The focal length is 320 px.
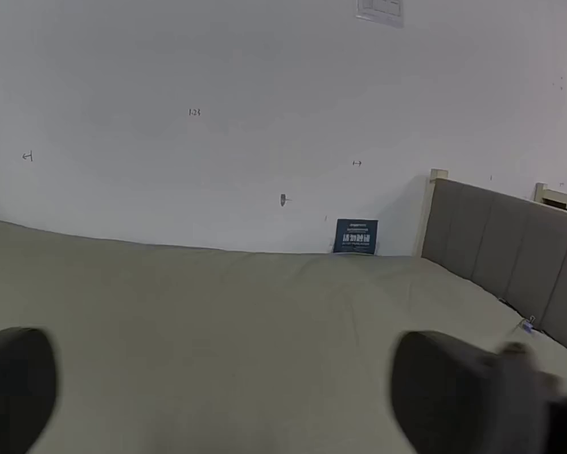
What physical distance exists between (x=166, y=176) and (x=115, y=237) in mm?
299

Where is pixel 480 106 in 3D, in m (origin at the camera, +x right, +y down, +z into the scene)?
(0.913, -0.496, 1.239)

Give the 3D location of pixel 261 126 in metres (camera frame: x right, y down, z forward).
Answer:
(-0.072, -0.341, 1.068)

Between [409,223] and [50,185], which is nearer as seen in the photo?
[50,185]

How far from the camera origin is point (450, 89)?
118.5 cm

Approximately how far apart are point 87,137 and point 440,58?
4.659 ft

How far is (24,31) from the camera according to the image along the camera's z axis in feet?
2.520

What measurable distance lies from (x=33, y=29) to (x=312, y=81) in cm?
106.7

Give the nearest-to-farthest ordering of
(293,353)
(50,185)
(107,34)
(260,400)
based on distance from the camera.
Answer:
(260,400) → (293,353) → (107,34) → (50,185)

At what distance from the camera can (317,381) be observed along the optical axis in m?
0.523

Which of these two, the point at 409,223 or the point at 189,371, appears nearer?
the point at 189,371

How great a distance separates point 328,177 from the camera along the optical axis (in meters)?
1.169

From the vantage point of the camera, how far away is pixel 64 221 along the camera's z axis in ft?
3.293

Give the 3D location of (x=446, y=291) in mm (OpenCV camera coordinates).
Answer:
(474, 197, 870)

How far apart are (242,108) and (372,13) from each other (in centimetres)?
63.5

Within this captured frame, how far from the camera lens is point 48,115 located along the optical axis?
2.916ft

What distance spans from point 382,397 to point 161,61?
1105mm

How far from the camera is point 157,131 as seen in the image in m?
0.995

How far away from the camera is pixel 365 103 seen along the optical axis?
1124mm

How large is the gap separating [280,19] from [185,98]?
43.9 cm

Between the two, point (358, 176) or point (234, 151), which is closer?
point (234, 151)

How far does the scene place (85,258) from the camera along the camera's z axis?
2.698ft

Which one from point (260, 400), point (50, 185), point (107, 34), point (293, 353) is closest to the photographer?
point (260, 400)
